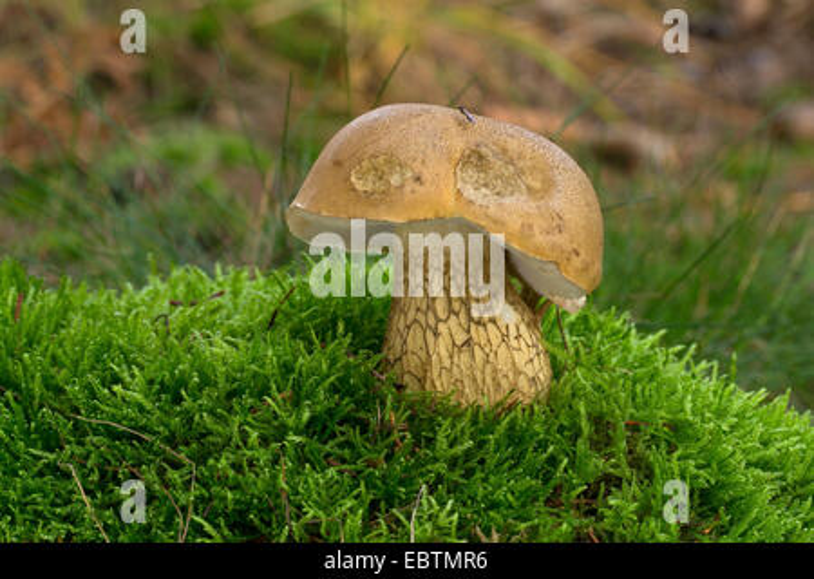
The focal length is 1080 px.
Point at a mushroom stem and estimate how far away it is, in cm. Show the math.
Position in the image: (465, 344)
Edges: (389, 317), (550, 375)
Size in pixels = sqrt((550 - 389)^2 + (375 - 317)^2) = 171 px
True size ≈ 6.4 cm
Distance from the camera = focal length * true size / size in pixels = 1080 * 6.4 / 171 = 40.4 cm
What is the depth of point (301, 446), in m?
0.39
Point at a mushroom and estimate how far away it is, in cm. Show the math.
Position in the image: (463, 201)
Edges: (373, 111), (550, 379)
Size in pixels = sqrt((550 - 373)^2 + (379 - 111)^2) = 321 px
True size ≈ 11.0 cm
Distance from the camera = focal length * true size / size in pixels = 1080 * 11.0 / 321 = 37.0 cm
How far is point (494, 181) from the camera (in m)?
0.36
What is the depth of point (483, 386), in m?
0.41
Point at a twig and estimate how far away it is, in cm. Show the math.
Position in the image: (163, 449)
Edges: (67, 415), (194, 498)
Size in pixels = sqrt((194 - 67)^2 + (498 - 415)^2) = 152 px
True size ≈ 5.4 cm
Distance from the camera = focal length * true size / size in pixels = 1080 * 5.4 / 152 = 38.4 cm
